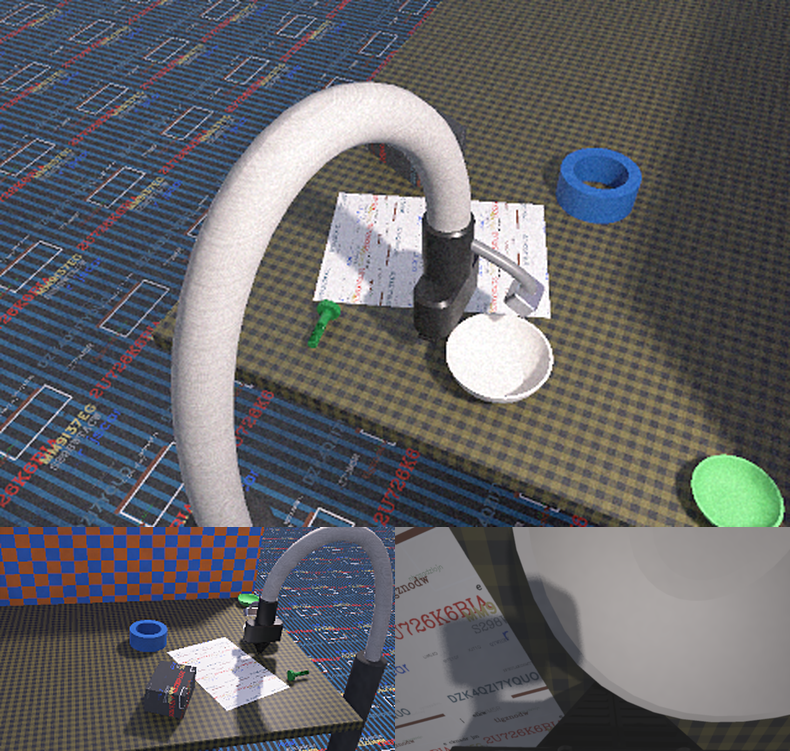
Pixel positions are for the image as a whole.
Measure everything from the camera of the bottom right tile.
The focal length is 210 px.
The 3D distance between the spot at [674, 651] and the spot at [489, 585] comes to 80 millimeters.
The spot at [448, 656] lies at roughly 106 millimeters from the camera.
For the spot at [760, 723] versus the spot at [674, 651], closer to the camera is the spot at [674, 651].
